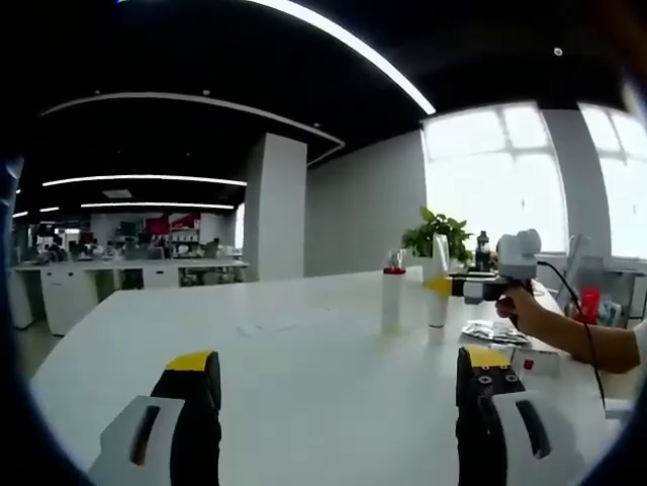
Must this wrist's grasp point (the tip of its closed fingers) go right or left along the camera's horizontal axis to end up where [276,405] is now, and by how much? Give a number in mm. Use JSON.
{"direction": "left", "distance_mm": 61}

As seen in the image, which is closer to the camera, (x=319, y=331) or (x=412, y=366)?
(x=412, y=366)

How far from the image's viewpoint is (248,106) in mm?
2012

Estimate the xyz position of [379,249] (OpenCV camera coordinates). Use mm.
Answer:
(627, -78, 2914)

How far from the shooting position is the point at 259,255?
2668 mm

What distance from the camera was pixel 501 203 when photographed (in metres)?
1.684

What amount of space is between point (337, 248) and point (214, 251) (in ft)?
8.072

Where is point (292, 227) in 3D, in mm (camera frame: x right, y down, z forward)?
(-588, -395, 2977)

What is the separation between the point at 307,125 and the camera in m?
2.592

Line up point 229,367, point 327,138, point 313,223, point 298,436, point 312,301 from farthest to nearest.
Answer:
point 313,223, point 327,138, point 312,301, point 229,367, point 298,436

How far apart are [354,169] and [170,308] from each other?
3280mm

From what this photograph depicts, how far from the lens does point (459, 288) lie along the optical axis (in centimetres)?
28.2

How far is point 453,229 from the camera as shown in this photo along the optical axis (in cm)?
91.8

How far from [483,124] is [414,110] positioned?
96.5 centimetres

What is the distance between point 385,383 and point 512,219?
90.70 inches

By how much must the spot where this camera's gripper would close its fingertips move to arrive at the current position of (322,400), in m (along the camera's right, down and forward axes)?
(-0.010, 0.114, 0.078)

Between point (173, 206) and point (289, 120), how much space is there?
4004mm

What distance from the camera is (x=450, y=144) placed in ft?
6.720

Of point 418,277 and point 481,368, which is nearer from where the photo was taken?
point 481,368

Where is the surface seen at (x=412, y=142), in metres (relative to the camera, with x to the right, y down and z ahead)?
(1.041, -1.492, 2.410)

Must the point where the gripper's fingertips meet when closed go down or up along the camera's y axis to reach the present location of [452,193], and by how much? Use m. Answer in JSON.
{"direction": "up", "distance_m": 0.750}

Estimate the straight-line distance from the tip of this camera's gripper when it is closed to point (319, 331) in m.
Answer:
0.317

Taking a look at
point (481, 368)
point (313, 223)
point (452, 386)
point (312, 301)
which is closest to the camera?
point (481, 368)

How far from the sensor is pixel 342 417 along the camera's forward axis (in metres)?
0.172

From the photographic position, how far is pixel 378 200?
2909 millimetres

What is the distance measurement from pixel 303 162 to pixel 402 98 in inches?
68.88

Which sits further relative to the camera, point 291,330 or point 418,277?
point 418,277
